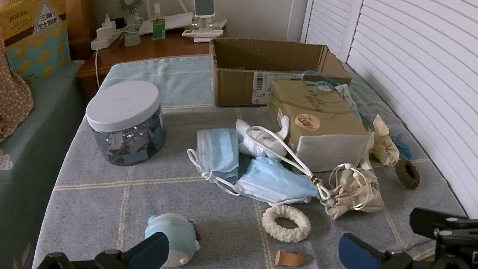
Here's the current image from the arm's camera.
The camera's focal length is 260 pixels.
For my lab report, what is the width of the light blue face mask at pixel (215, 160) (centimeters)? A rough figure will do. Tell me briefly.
Around 5 cm, I'd say.
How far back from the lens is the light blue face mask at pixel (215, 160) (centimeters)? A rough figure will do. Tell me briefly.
Looks like 29 cm.
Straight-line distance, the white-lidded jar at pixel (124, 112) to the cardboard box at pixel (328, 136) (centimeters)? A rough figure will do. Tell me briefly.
roughly 23 cm
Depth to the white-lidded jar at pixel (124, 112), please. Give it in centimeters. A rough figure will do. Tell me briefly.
It's about 27 cm away.
